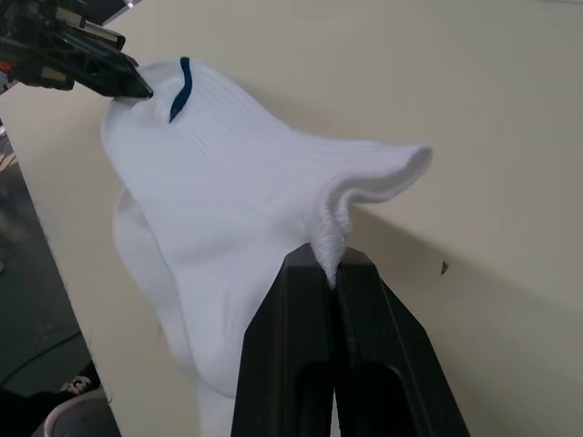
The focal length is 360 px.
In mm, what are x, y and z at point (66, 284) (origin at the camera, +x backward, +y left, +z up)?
(-239, 152, -46)

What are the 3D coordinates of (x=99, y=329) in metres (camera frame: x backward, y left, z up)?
(-0.206, 0.111, -0.066)

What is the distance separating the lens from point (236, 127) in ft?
0.630

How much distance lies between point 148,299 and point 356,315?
17.2cm

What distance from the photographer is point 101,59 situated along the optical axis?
239 millimetres

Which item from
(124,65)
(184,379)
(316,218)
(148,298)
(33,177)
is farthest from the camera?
(33,177)

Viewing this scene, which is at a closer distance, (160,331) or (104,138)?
(160,331)

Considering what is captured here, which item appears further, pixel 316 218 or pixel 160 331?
pixel 160 331

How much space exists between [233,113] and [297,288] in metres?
0.153

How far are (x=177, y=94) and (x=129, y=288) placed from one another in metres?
0.129

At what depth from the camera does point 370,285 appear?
2.69 inches

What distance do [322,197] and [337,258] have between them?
0.052 ft

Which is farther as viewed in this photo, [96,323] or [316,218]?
[96,323]

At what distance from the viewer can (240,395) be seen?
2.26 inches

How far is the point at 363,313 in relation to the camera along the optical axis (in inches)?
2.50

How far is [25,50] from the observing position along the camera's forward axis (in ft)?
0.756

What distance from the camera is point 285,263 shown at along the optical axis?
0.239ft

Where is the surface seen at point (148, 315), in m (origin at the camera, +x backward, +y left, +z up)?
(-0.198, 0.080, -0.055)

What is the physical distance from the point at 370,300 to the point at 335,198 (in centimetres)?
2.7

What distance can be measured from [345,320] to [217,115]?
169 mm

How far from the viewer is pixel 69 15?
24.0cm

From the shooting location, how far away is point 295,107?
0.854 ft

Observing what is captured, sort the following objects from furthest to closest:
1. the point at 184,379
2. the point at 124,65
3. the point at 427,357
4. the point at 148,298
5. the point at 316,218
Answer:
the point at 124,65
the point at 148,298
the point at 184,379
the point at 316,218
the point at 427,357
